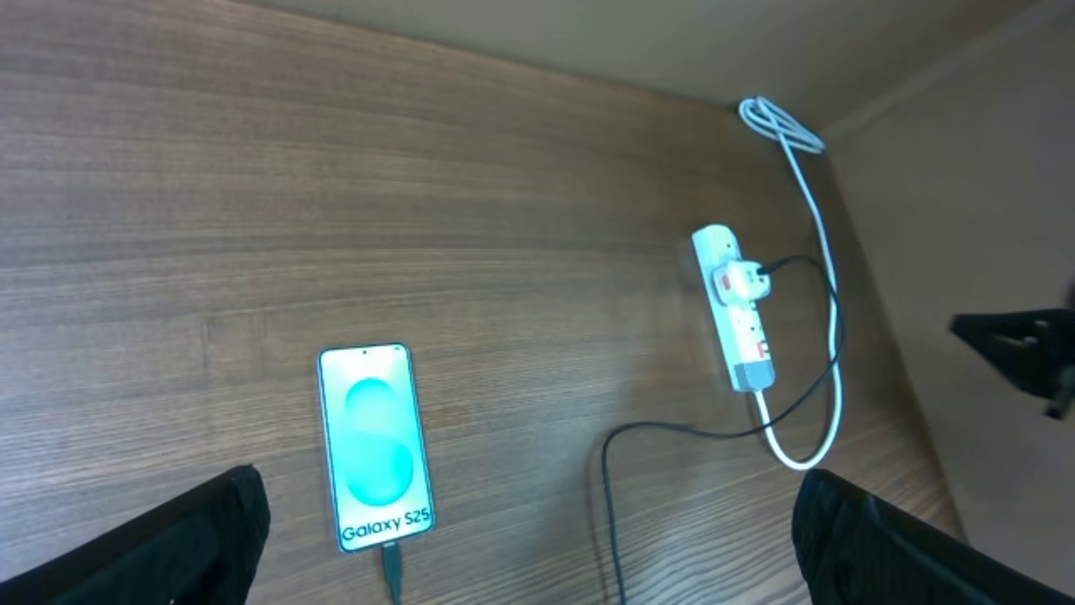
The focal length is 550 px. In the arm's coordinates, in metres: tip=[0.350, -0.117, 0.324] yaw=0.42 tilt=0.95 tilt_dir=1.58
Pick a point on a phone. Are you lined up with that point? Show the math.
Phone: pixel (375, 444)
Going straight down, the gripper lands at: (288, 514)
Gap right in the image ≈ 0.051 m
Gap up in the image ≈ 0.051 m
Image right, in the arm's axes = (cos(yaw), sin(yaw)) = (cos(0.42), sin(0.42)) = (0.913, 0.408)
Image up, in the arm's axes = (-sin(yaw), cos(yaw)) = (-0.408, 0.913)
Move = gap right × image right + gap up × image up = 0.051 × (0.913, 0.408) + 0.051 × (-0.408, 0.913) = (0.026, 0.067) m
New position = tip + move = (0.350, -0.117) + (0.026, 0.067) = (0.376, -0.050) m
Distance to move = √(0.026² + 0.067²) = 0.072 m
Lined up (within 0.02 m)? 0.072 ≥ 0.02, so no
